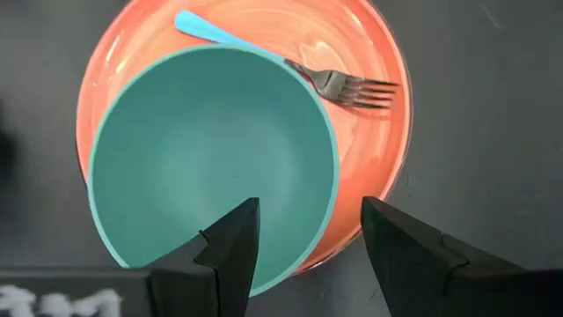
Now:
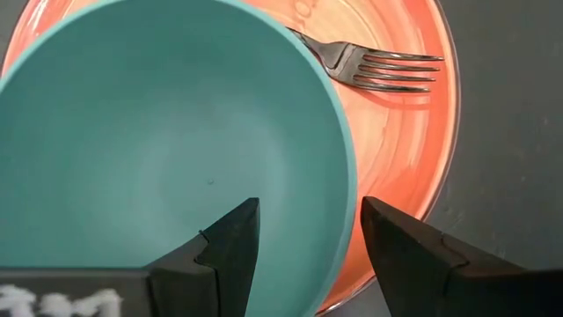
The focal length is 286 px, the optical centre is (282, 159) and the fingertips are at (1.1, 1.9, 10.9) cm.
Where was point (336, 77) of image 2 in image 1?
[325, 95]
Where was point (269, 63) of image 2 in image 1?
[276, 90]
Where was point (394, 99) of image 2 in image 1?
[366, 112]
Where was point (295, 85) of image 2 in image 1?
[293, 104]
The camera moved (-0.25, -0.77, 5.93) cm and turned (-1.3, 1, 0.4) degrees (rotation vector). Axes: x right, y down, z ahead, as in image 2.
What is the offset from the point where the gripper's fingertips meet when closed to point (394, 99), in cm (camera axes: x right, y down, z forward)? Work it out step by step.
In image 1: (366, 112)
Lens distortion: small
Without the rotation = (366, 112) rotated by (1.3, -1, -0.4) degrees = (361, 105)
Shift in x = 361 - 394 = -33 px
Pixels from centre = 361 - 282 = 79 px
Depth = (focal length * move right - pixels from centre * move ahead) / shift = (286 * (-0.25) - 79 * 5.93) / (-33) = (-71.5 - 468.47) / (-33) = -539.97 / (-33) = 16.4 cm
Right of the camera = (x - centre x) * depth / focal length = (394 - 282) * 16.4 / 286 = 6.4 cm
Down from the camera = (y - centre y) * depth / focal length = (99 - 159) * 16.4 / 286 = -3.4 cm
Offset = (right, down, depth) - fingertips = (6.4, -3.4, 16.4) - (1.1, 1.9, 10.9) = (5.3, -5.3, 5.5) cm
Between the fingers? no
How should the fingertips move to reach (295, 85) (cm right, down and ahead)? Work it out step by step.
In image 1: (293, 104)
Lens distortion: small
Without the rotation = (293, 104) rotated by (1.3, -1, -0.4) degrees = (288, 97)
Shift in y = 97 - 85 = 12 px
Pixels from centre = 97 - 159 = -62 px
Depth = (focal length * move down - pixels from centre * move ahead) / shift = (286 * (-0.77) - (-62) * 5.93) / 12 = (-220.22 - (-367.66)) / 12 = 147.44 / 12 = 12.3 cm
Right of the camera = (x - centre x) * depth / focal length = (295 - 282) * 12.3 / 286 = 0.6 cm
Down from the camera = (y - centre y) * depth / focal length = (85 - 159) * 12.3 / 286 = -3.2 cm
Offset = (right, down, depth) - fingertips = (0.6, -3.2, 12.3) - (1.1, 1.9, 10.9) = (-0.5, -5.1, 1.4) cm
Between the fingers? no
